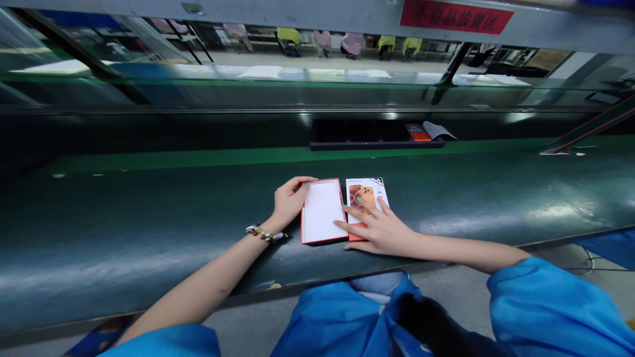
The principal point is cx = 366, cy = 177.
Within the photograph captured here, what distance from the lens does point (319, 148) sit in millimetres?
510

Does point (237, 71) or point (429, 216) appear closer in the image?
point (429, 216)

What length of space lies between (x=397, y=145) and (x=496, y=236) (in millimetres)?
428

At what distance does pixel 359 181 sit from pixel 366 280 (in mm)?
337

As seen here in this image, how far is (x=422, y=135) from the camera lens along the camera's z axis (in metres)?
0.608

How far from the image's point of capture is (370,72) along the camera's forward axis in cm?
115.8

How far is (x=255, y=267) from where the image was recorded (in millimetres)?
291

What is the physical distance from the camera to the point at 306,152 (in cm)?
51.2

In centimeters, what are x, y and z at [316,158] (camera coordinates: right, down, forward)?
(-16.0, -8.2, 49.6)

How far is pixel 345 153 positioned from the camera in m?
0.517

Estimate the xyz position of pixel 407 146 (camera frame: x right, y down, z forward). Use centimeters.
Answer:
(14.5, -14.6, 54.9)

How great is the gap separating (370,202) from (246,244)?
0.791 ft

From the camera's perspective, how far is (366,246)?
0.285 m

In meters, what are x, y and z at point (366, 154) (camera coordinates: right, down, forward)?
(0.000, -0.101, 0.518)

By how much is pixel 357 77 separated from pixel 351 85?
0.074m

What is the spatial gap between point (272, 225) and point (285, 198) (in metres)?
0.068

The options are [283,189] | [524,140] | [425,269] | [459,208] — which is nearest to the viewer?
[283,189]

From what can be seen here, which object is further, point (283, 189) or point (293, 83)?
point (293, 83)

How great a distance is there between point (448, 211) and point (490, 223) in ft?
0.349

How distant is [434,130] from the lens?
25.32 inches

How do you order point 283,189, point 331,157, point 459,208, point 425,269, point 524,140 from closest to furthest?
point 283,189, point 459,208, point 331,157, point 524,140, point 425,269

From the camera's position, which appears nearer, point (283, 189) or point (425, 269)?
point (283, 189)

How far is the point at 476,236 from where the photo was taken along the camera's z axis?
36.9 cm
